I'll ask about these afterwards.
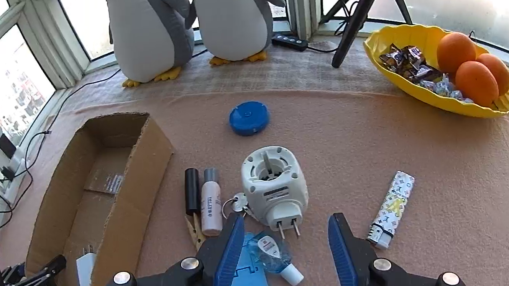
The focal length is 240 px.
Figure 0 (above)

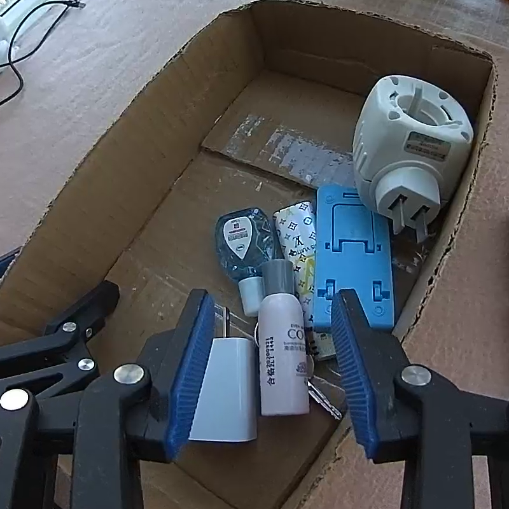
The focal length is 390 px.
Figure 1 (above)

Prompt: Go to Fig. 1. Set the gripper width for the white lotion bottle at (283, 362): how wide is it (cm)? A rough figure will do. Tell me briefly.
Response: Best guess: 2cm.

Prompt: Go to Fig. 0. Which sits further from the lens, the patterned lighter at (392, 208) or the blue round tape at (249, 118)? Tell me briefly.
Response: The blue round tape, I'd say.

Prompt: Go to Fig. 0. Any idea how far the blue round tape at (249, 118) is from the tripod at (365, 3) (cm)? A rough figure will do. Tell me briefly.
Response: Around 23cm.

